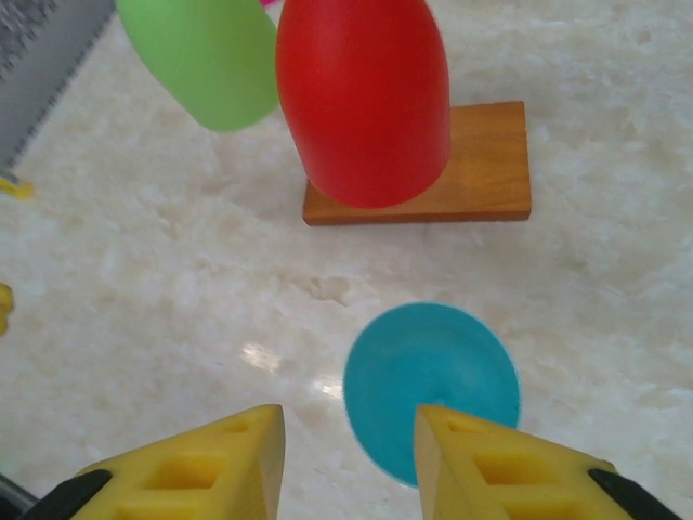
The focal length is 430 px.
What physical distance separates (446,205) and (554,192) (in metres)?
0.101

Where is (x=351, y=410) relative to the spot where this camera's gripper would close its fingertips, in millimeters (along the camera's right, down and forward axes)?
(2, 34, 110)

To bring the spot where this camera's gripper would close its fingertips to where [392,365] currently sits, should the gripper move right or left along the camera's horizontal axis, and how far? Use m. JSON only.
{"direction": "right", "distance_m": 0.023}

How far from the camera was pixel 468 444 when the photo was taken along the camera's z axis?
71 millimetres

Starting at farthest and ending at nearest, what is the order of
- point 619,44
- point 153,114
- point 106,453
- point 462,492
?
1. point 153,114
2. point 619,44
3. point 106,453
4. point 462,492

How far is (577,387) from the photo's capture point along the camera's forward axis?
0.327 metres

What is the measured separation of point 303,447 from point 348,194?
0.792ft

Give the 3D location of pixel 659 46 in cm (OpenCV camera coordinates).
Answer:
(31.0, -21.6, 41.7)

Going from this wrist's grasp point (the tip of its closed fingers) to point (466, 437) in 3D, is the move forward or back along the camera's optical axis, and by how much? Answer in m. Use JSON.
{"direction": "back", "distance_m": 0.020}

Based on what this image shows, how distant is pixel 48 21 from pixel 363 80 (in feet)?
2.447

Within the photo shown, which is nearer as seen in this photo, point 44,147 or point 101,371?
point 101,371

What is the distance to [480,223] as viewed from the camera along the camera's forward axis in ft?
1.296

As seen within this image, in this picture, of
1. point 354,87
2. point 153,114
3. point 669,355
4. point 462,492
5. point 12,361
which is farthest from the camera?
point 153,114

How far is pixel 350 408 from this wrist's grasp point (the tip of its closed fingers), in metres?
0.115

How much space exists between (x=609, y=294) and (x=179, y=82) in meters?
0.353

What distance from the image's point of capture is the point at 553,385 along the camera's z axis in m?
0.332

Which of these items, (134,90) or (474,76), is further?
(134,90)

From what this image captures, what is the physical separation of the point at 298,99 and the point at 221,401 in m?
0.307

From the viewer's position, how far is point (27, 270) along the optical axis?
1.684ft

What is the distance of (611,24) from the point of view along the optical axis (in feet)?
1.444

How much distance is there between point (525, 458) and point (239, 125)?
0.265 meters

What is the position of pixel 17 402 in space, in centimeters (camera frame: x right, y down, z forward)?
(-34.9, 14.6, 44.6)

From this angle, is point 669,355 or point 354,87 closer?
point 354,87

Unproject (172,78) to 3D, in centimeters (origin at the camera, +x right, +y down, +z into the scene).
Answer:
(-10.2, -10.9, 24.7)

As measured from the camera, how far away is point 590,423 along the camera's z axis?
1.038 feet

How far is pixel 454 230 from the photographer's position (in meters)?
0.399

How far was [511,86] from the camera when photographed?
44.2 cm
